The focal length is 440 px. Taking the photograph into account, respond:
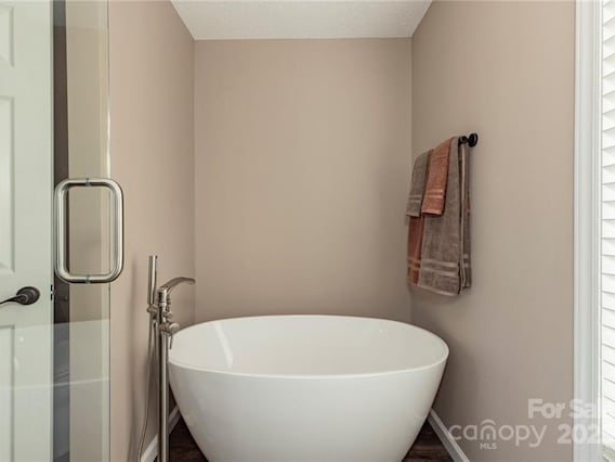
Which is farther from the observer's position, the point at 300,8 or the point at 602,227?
the point at 300,8

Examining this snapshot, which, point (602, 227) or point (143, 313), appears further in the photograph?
point (143, 313)

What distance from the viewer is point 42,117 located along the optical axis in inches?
36.7

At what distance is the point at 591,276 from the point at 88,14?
1.47 metres

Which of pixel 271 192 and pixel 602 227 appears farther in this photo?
pixel 271 192

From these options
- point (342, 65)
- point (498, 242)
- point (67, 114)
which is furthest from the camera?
point (342, 65)

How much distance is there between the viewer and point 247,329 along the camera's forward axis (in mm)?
2595

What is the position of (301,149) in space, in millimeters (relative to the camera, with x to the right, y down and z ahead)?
(-41, -543, 2932)

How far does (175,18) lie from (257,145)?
34.6 inches

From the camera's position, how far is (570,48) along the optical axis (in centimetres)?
128

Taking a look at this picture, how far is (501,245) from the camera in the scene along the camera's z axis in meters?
1.69

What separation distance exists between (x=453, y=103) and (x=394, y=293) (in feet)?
4.22

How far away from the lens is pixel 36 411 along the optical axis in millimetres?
971

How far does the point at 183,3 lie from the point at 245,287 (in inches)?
68.6

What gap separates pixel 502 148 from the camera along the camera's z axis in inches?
66.3

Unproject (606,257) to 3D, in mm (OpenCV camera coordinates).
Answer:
(782, 69, 1179)

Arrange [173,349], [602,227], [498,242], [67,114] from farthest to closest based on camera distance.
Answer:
[173,349]
[498,242]
[602,227]
[67,114]

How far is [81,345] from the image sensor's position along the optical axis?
108 centimetres

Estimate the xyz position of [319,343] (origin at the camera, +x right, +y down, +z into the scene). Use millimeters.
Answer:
(74, 673, 2654)

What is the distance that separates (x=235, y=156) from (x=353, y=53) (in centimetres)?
103

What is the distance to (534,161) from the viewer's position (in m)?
1.47

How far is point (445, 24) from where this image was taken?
2290 mm

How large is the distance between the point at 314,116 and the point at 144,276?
61.2 inches
